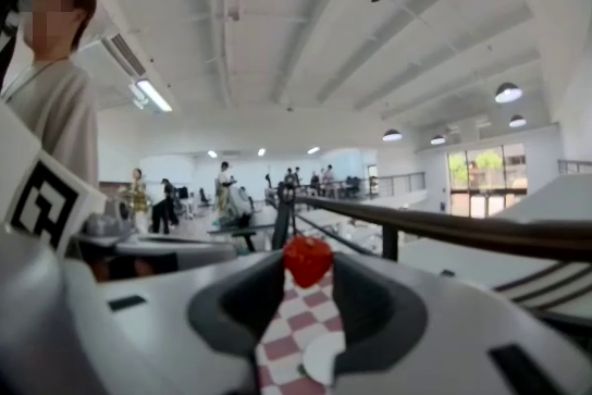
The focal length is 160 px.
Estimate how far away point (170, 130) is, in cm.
383.2
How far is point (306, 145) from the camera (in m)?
4.858
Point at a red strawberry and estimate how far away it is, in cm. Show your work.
Pixel: (307, 260)
Opposite edges: (292, 273), (323, 242)
Size in the image = √((323 − 292)² + (273 − 242)²) = 44 px
Real size ≈ 2.3 cm
Depth = focal length × real size ÷ size in the image = 160 × 2.3 ÷ 44 = 8.4 cm
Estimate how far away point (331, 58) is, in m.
3.241
